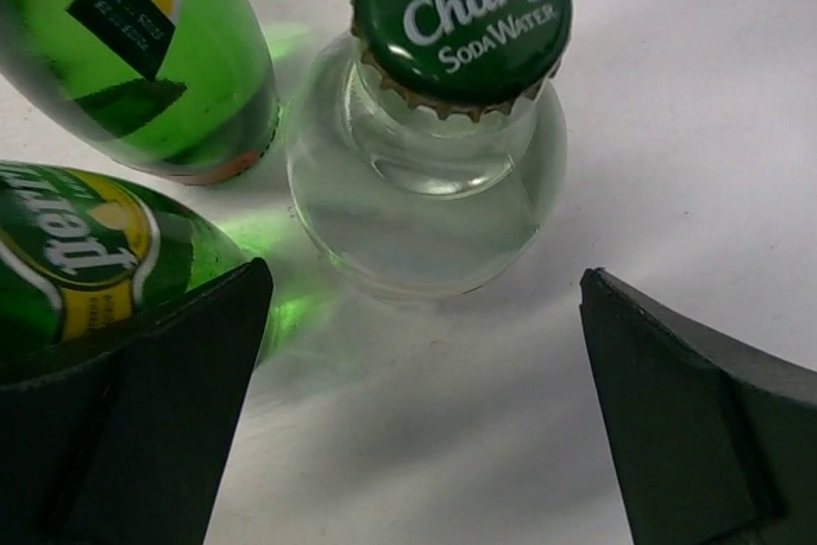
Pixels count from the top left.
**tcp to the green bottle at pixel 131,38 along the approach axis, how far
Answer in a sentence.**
The remaining forward travel before the fingers are even with the green bottle at pixel 131,38 is 1.0 inches.

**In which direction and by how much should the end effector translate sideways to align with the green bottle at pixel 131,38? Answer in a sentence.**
The sideways correction needed to align the end effector with the green bottle at pixel 131,38 is 2.5 inches left.

